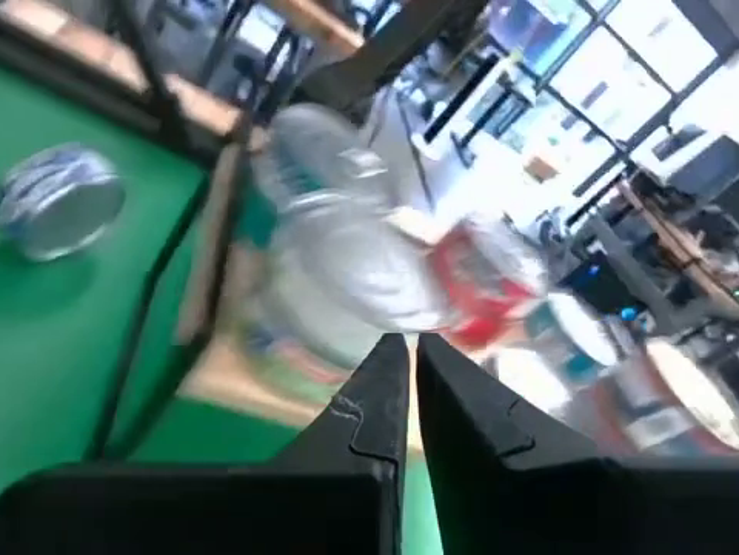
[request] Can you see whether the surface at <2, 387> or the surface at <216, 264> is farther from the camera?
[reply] surface at <2, 387>
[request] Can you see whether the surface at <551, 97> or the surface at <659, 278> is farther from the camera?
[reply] surface at <551, 97>
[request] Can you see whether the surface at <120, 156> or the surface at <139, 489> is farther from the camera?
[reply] surface at <120, 156>
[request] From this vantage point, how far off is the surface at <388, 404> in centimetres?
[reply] 7.2
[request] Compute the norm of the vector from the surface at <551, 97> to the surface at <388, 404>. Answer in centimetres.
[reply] 448.5
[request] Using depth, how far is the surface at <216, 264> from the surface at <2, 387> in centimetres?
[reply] 18.0
